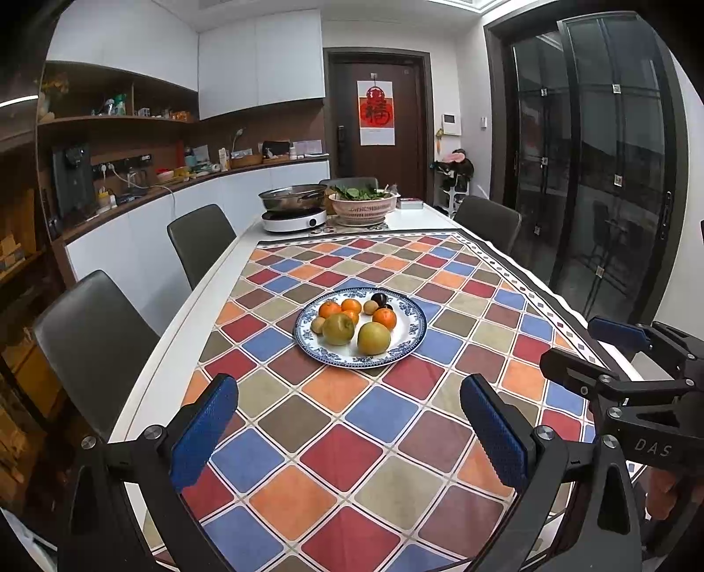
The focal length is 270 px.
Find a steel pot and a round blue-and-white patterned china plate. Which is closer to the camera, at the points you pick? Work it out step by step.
Steel pot: pixel (302, 197), depth ≈ 86.5 cm
Round blue-and-white patterned china plate: pixel (412, 326), depth ≈ 43.8 cm
Compare the depths: 43.8 < 86.5
Closer to the camera: round blue-and-white patterned china plate
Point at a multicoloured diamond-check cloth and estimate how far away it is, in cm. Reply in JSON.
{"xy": [333, 469], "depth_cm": 24.7}
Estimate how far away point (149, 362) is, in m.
0.387
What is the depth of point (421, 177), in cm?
241.6
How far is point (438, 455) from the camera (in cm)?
25.1
